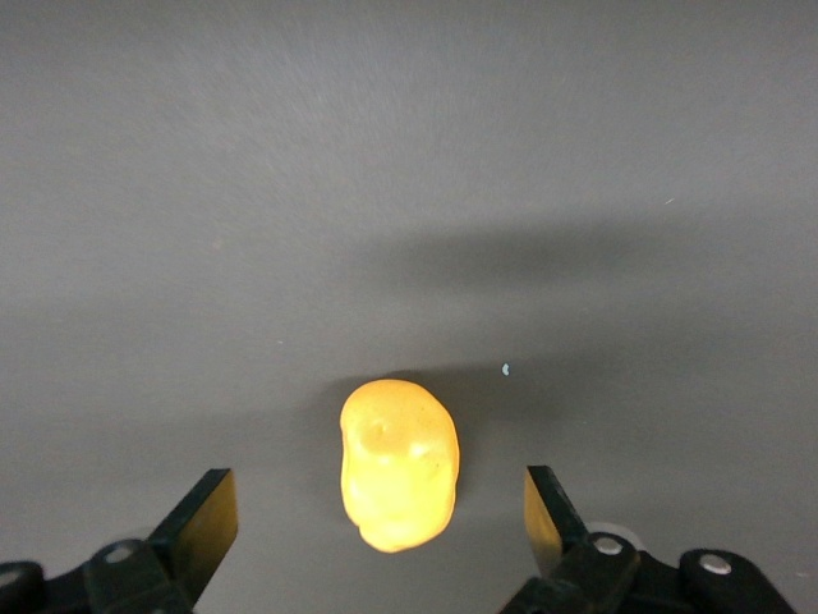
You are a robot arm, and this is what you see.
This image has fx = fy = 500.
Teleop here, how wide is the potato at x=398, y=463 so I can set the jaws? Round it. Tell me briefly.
Around 6 centimeters, I'd say.
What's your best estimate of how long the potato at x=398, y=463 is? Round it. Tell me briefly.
I make the potato at x=398, y=463 about 9 centimeters.
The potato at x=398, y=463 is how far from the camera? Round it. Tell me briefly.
Roughly 24 centimeters from the viewpoint.
